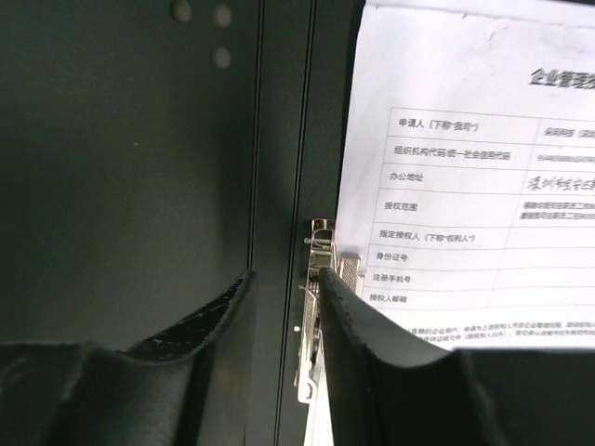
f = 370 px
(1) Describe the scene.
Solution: A dark folder lies open, with a metal clip along its middle and a white printed form on the right side. The form has a table with Chinese text and some handwriting. Two dark gripper fingers reach in from the bottom edge.
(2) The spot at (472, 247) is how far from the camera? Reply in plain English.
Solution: Roughly 184 mm from the viewpoint.
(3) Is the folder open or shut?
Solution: Open, lying flat
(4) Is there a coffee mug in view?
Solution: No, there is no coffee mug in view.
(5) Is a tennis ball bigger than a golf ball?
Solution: Yes, a tennis ball is bigger than a golf ball.
